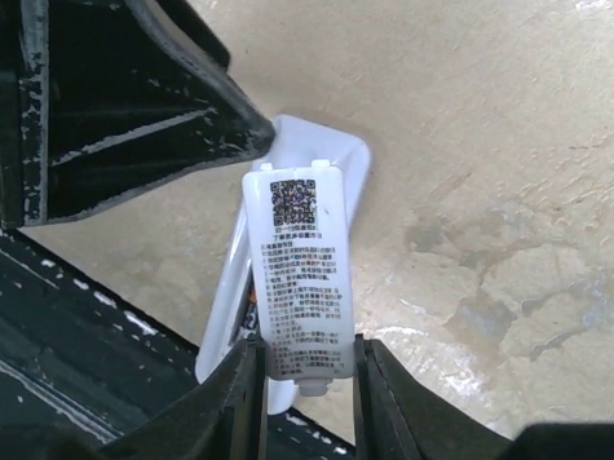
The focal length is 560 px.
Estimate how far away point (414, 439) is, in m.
0.076
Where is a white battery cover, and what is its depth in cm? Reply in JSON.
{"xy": [299, 266], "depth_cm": 13.6}
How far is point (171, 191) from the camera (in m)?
0.267
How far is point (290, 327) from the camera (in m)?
0.141
